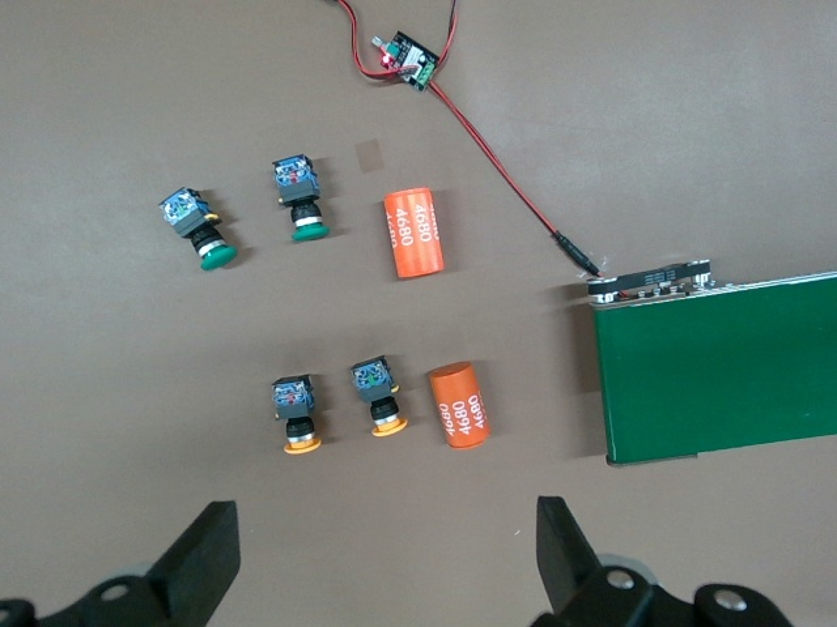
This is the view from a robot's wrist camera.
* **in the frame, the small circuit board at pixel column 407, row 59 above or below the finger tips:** Above.
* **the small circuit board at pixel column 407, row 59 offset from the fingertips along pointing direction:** 34.3 cm.
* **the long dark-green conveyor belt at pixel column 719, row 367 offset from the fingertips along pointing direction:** 29.3 cm.
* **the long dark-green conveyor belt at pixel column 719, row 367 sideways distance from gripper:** Right: 27.9 cm.
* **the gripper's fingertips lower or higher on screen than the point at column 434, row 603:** Higher.
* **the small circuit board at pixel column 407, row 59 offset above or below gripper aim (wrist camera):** Up: 28.2 cm.
